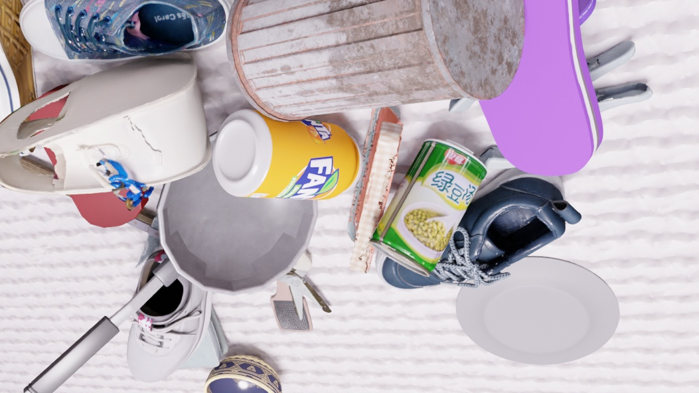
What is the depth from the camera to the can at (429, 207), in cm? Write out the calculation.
Opposite edges: (461, 145), (397, 262)
Actual span across the view: about 12.9 cm
Span in the image = sqrt((461 - 397)^2 + (262 - 145)^2) = 133 px
Focal length: about 610 px
Depth = focal length * actual span / span in the image = 610 * 12.9 / 133 = 59.2 cm
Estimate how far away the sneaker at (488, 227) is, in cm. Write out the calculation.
Opposite edges: (389, 284), (561, 180)
Actual span across the view: about 20.9 cm
Span in the image = sqrt((561 - 389)^2 + (284 - 180)^2) = 201 px
Depth = focal length * actual span / span in the image = 610 * 20.9 / 201 = 63.4 cm
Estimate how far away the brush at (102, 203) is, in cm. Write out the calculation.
Opposite edges: (43, 95), (131, 221)
Actual span across the view: about 17.8 cm
Span in the image = sqrt((131 - 43)^2 + (221 - 95)^2) = 154 px
Depth = focal length * actual span / span in the image = 610 * 17.8 / 154 = 70.5 cm
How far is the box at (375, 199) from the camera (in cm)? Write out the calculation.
Opposite edges: (390, 107), (357, 270)
Actual span across the view: about 17.3 cm
Span in the image = sqrt((390 - 357)^2 + (270 - 107)^2) = 166 px
Depth = focal length * actual span / span in the image = 610 * 17.3 / 166 = 63.6 cm
